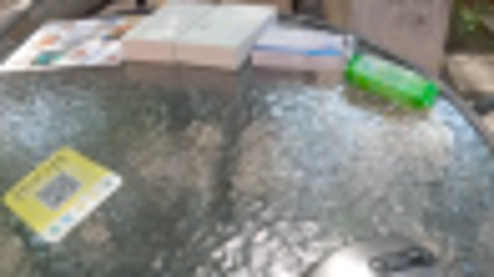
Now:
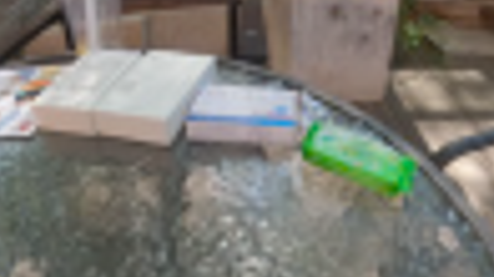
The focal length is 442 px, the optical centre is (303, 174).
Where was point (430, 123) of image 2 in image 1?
hidden
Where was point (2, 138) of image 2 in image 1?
[92, 67]
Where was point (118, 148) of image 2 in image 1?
[194, 73]
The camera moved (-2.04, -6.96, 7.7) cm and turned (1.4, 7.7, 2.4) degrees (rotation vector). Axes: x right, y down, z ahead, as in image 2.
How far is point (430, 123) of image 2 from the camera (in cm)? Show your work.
Match in image 1: hidden, so can't triangulate
Depth ≈ 178.5 cm
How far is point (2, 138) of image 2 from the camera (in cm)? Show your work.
Match in image 1: (92, 67)
Lens distortion: too large to triangulate
Depth ≈ 36.7 cm
